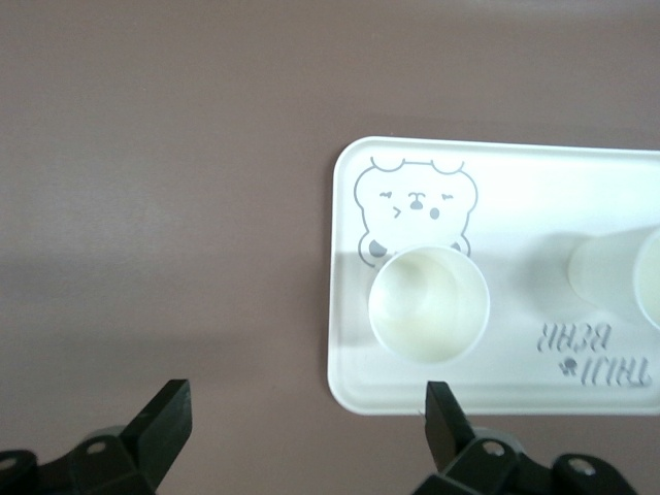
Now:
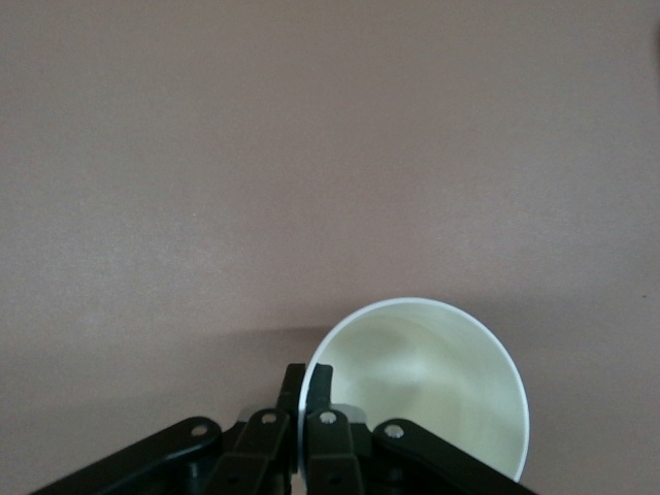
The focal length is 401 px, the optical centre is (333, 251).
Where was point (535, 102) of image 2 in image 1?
[201, 222]
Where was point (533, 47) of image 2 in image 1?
[207, 174]
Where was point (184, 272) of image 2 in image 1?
out of view
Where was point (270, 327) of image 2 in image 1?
out of view
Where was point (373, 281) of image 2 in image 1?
[44, 359]
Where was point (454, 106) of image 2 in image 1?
[128, 223]
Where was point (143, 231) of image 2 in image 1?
out of view
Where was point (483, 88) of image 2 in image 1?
[156, 208]
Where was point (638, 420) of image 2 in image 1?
[248, 480]
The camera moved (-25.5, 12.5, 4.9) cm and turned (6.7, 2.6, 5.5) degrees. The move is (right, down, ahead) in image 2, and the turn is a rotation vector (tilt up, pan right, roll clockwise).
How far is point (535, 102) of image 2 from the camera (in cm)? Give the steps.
Same point in image 1: (201, 222)
Lens distortion: small
Without the rotation = (201, 222) rotated by (-6.7, -2.6, -5.5) degrees = (181, 283)
Parallax in x = 181 - 535 = -354 px
Pixels from centre = 181 - 333 = -152 px
Depth = (focal length · move right - pixels from centre · move ahead) / parallax = (401 · (-25.5) - (-152) · 4.9) / (-354) = (-10225.5 - (-744.8)) / (-354) = -9480.7 / (-354) = 26.8 cm
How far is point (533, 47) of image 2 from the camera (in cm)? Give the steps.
Same point in image 1: (207, 174)
Lens distortion: small
Without the rotation = (207, 174) rotated by (-6.7, -2.6, -5.5) degrees = (184, 234)
Parallax in x = 184 - 533 = -349 px
Pixels from centre = 184 - 333 = -149 px
Depth = (focal length · move right - pixels from centre · move ahead) / parallax = (401 · (-25.5) - (-149) · 4.9) / (-349) = (-10225.5 - (-730.1)) / (-349) = -9495.4 / (-349) = 27.2 cm
